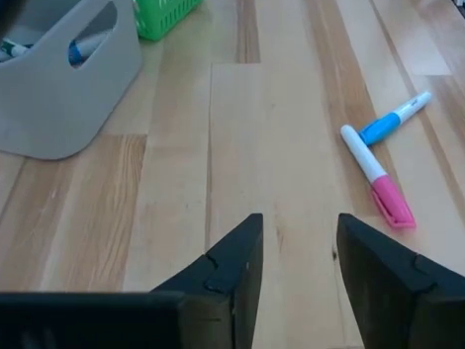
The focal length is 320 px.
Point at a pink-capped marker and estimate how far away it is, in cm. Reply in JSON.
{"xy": [388, 199], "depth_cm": 20.5}
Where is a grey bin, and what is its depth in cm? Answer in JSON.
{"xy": [35, 103], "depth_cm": 17.7}
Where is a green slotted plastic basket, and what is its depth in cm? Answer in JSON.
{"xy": [162, 8], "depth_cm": 27.7}
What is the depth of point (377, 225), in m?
0.204
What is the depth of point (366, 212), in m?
0.209
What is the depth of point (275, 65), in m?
0.283
